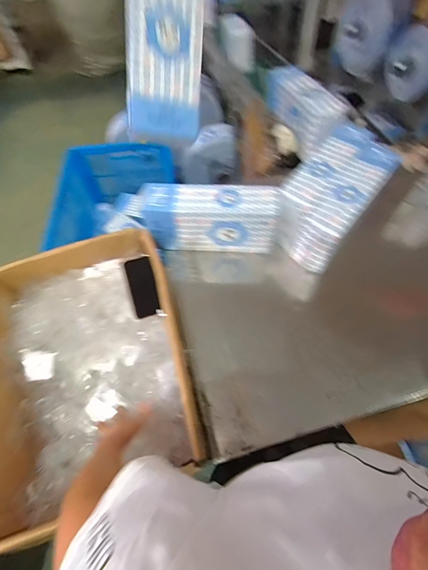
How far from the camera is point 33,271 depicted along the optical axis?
71.2 cm

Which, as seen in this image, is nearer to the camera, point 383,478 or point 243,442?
point 383,478

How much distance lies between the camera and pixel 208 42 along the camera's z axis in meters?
1.47

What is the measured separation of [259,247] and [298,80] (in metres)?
0.54

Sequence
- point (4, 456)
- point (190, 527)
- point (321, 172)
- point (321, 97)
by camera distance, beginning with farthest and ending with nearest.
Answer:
point (321, 97), point (321, 172), point (4, 456), point (190, 527)

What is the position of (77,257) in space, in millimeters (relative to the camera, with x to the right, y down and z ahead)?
(-349, -69, 745)

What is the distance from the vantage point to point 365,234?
3.409 feet

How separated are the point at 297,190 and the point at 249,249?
0.18 metres

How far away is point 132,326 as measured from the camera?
2.271 feet

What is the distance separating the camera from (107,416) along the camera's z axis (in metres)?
0.67

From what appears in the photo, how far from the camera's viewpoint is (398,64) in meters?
1.45

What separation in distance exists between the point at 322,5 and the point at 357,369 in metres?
2.20

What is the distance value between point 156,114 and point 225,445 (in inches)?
28.63

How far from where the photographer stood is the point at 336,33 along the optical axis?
1.72 metres

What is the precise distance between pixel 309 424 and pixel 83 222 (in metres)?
1.49

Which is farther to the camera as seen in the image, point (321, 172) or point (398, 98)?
point (398, 98)

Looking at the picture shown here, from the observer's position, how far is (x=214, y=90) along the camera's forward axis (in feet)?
5.48

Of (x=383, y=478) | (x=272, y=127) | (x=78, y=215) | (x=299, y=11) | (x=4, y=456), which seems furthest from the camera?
(x=299, y=11)

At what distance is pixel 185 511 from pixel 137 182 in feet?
6.05

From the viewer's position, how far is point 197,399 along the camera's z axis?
1.973ft

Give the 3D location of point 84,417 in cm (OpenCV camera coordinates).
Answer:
(-29.8, 30.6, 66.9)

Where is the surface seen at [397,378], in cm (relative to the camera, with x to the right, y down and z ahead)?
(38.8, 19.8, 61.6)
